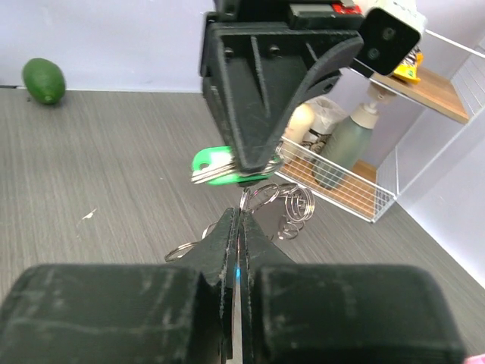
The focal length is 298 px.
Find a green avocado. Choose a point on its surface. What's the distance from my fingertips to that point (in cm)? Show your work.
Where the fingertips would meet: at (237, 217), depth ≈ 14.9 cm
Green avocado: at (42, 79), depth ≈ 49.2 cm
Forward = object depth − fingertip depth = 49.2 − 14.9 = 34.3 cm
Right of the fingertips ≈ -33.4 cm
Down from the fingertips ≈ -18.8 cm
Total distance = √(forward² + right² + down²) = √(34.3² + (-33.4)² + (-18.8)²) = 51.4 cm
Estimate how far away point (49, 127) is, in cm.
48.7
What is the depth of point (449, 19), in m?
0.554
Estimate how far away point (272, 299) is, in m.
0.033
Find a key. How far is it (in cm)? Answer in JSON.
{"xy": [213, 164], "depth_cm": 15.7}
